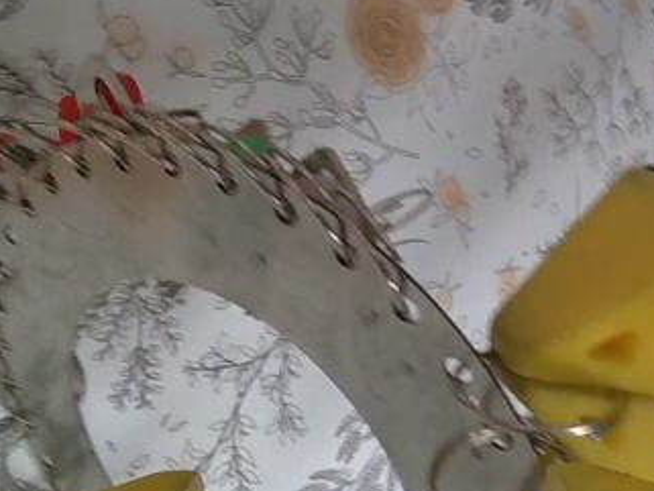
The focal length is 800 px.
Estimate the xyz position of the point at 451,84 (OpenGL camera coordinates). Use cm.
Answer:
(5.1, 6.6, -32.0)

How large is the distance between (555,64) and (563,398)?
0.293 m

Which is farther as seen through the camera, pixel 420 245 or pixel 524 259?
pixel 524 259

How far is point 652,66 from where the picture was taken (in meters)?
0.431

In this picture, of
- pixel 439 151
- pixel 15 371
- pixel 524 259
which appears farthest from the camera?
pixel 524 259

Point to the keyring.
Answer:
[88, 245]

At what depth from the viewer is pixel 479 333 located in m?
0.314

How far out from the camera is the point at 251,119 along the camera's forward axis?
0.257m

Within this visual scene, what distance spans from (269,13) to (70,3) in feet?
0.228

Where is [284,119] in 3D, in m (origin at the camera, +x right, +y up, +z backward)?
(-0.014, 0.042, -0.265)

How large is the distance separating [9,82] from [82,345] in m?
0.072

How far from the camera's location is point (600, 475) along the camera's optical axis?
8.5 centimetres

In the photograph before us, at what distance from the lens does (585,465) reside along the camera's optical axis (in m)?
0.087

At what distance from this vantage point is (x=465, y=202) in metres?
0.318

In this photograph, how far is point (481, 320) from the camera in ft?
1.039

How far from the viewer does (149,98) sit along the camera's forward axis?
23.5 cm

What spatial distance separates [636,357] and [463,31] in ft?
0.818

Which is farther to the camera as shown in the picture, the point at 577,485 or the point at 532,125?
the point at 532,125
